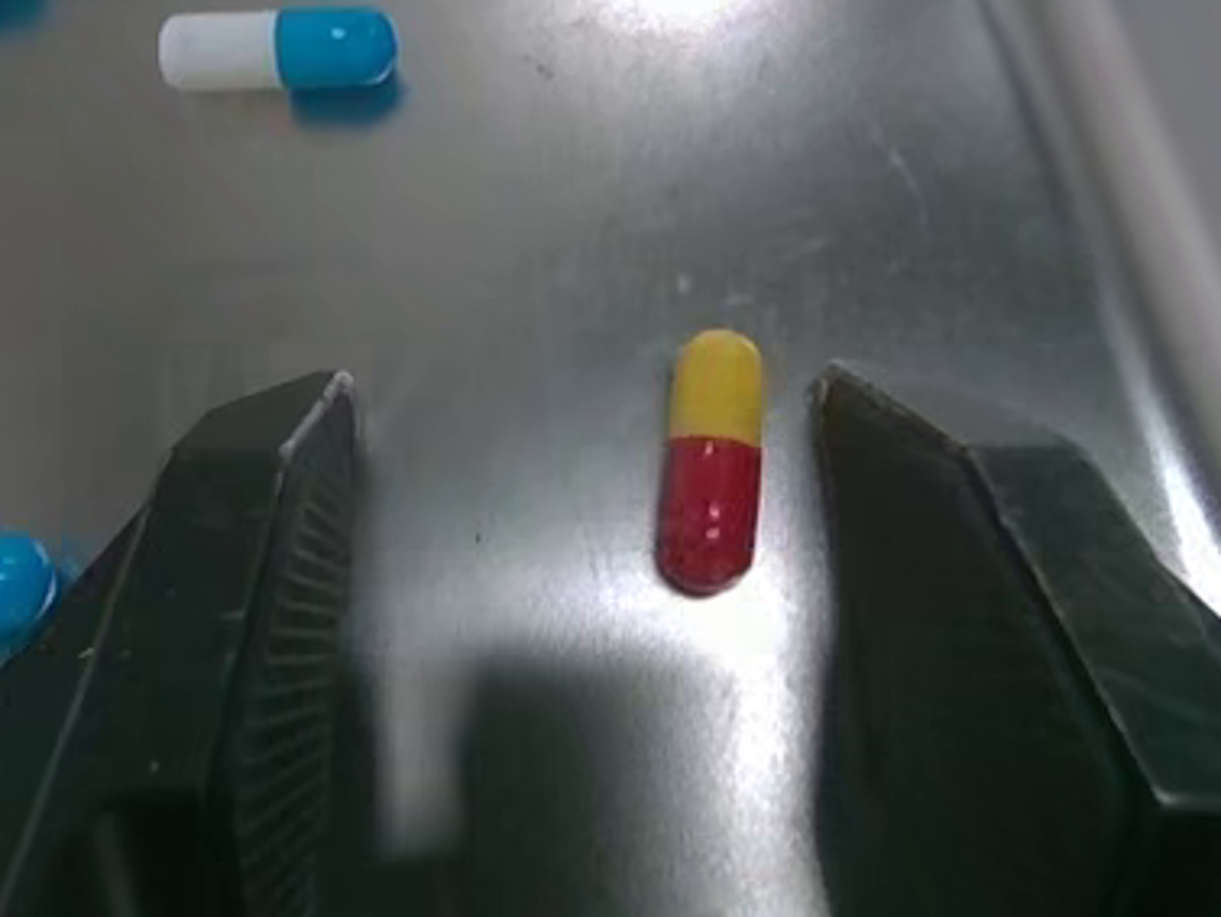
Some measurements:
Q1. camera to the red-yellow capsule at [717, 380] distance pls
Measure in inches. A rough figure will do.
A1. 4 inches.

